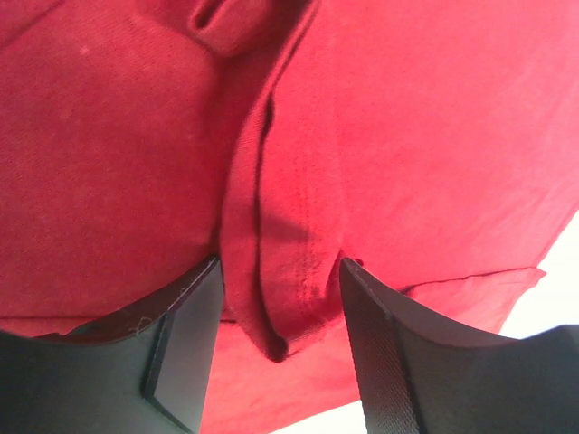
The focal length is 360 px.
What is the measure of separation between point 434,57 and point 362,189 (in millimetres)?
68

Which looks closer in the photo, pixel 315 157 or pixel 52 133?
pixel 52 133

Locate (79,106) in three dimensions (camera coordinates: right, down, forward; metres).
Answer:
(-0.054, -0.030, 0.093)

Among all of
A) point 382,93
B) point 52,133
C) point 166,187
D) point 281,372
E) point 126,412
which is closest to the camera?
point 126,412

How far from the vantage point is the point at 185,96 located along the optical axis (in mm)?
106

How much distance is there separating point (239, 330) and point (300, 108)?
112mm

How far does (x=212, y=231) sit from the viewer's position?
0.441ft

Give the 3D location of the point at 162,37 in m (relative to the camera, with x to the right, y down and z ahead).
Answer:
(-0.032, -0.049, 0.095)

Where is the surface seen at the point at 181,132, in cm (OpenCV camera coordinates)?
(-3.2, -2.7, 11.0)

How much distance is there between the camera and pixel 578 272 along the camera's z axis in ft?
1.996

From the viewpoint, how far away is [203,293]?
0.363ft

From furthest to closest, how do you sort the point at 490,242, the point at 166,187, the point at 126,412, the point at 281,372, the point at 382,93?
the point at 490,242 > the point at 281,372 > the point at 382,93 > the point at 166,187 > the point at 126,412

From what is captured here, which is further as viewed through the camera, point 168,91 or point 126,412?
point 168,91

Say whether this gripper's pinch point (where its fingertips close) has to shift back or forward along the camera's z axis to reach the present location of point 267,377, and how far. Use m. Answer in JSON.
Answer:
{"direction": "forward", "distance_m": 0.068}

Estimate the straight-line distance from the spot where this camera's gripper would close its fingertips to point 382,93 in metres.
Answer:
0.085

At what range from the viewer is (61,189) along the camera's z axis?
10.0 cm

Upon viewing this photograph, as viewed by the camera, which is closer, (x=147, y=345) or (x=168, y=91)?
(x=147, y=345)

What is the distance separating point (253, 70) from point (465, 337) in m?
0.091

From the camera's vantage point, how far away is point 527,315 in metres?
0.574

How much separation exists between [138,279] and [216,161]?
0.167ft

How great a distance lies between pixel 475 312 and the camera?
1.315ft

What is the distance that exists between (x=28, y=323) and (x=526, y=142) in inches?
12.19

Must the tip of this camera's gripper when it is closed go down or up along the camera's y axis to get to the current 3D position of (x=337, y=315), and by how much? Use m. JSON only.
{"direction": "down", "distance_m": 0.027}

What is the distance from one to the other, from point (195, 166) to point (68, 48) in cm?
4.7

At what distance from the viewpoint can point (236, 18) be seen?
4.02 inches

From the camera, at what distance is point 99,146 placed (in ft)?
0.328

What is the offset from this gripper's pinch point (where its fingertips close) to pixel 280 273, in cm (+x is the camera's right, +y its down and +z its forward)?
(0.1, 0.5, 0.4)
